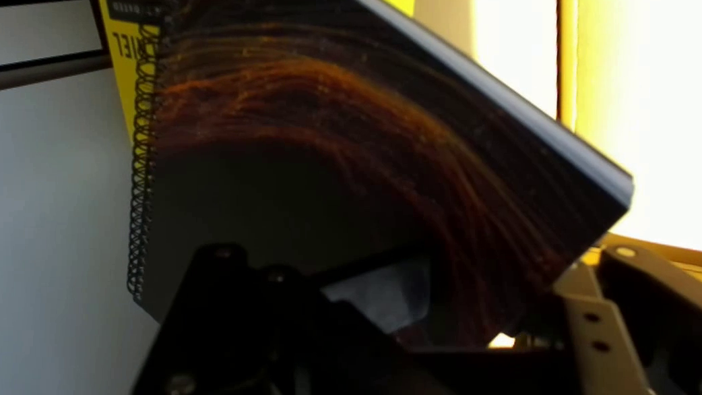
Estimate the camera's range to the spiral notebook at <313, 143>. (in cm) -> That's 14.0 centimetres.
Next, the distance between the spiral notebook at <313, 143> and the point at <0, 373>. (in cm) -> Roughly 148.9 centimetres in a straight line.
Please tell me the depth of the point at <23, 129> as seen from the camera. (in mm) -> It's roughly 1221 millimetres from the lens.
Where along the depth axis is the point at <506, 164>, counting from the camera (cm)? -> Approximately 10.8 centimetres.
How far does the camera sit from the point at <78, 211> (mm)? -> It's 1365 millimetres away.
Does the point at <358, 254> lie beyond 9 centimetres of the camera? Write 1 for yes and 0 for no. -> 1
